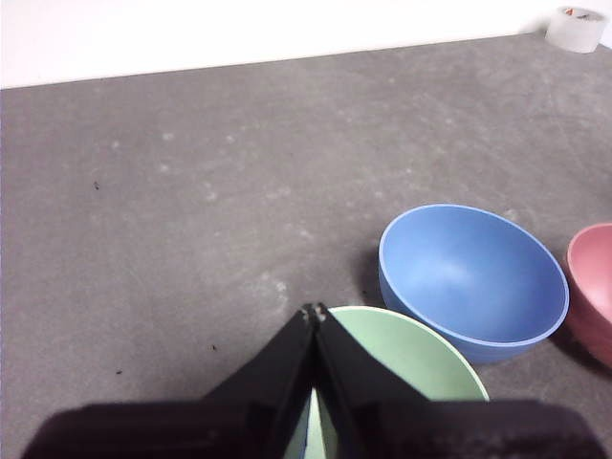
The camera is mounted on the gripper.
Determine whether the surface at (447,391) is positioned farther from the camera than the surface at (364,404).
yes

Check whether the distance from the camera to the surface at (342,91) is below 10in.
no

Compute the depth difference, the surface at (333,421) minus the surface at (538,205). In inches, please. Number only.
-17.6

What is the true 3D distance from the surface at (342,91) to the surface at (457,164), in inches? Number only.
9.7

